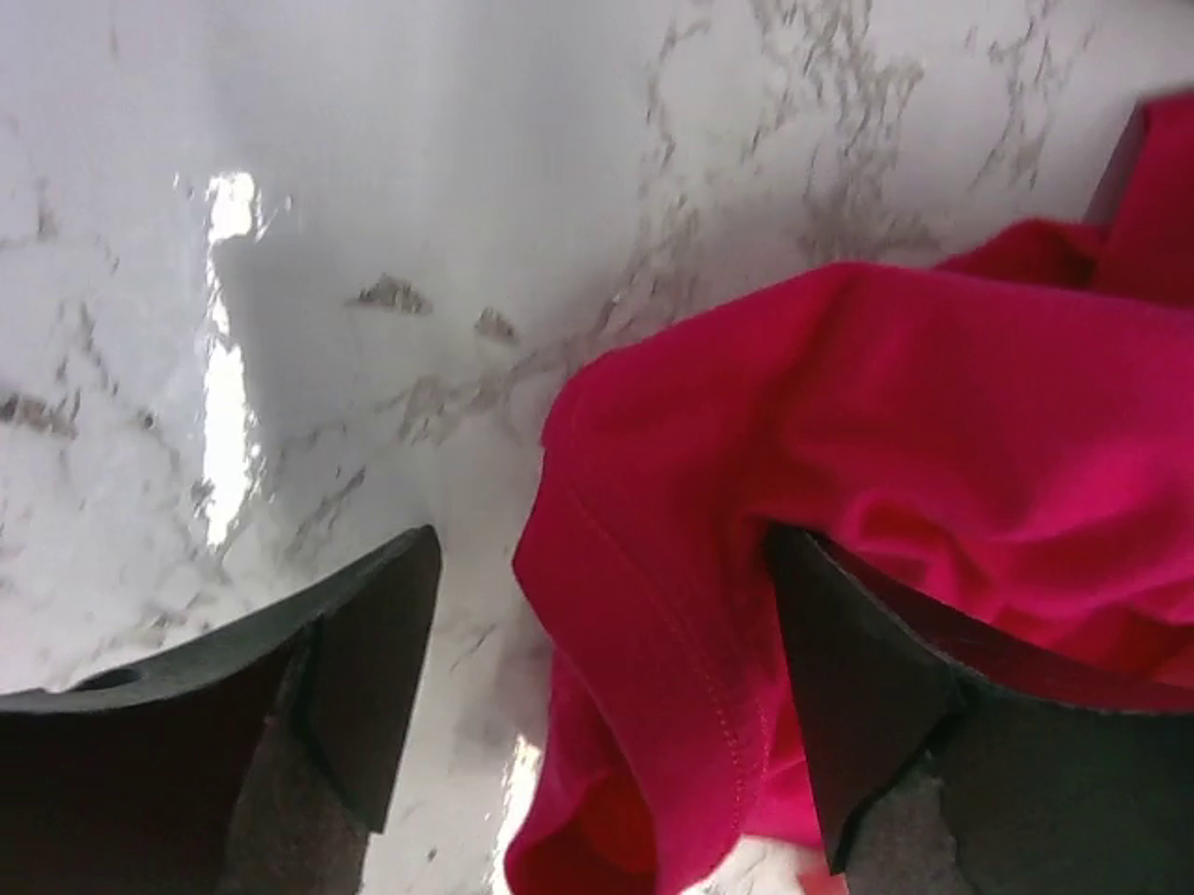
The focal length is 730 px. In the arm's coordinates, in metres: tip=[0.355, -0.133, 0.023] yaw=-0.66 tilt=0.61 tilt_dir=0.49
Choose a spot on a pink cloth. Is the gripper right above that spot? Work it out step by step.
Pink cloth: at (976, 420)
Where the gripper would land: (598, 541)
Gap right in the image ~ 0.060 m
Gap up in the image ~ 0.029 m
Image right, in the arm's axes = (cos(yaw), sin(yaw)) = (cos(-0.66), sin(-0.66)) = (0.790, -0.613)
Image up, in the arm's axes = (-sin(yaw), cos(yaw)) = (0.613, 0.790)
Move = gap right * image right + gap up * image up = 0.060 * (0.790, -0.613) + 0.029 * (0.613, 0.790) = (0.065, -0.014) m
Target = tip + move = (0.355, -0.133) + (0.065, -0.014) = (0.420, -0.147) m
Distance to move = sqrt(0.065**2 + (-0.014)**2) = 0.066 m
Lined up (within 0.02 m)? 0.066 >= 0.02, so no
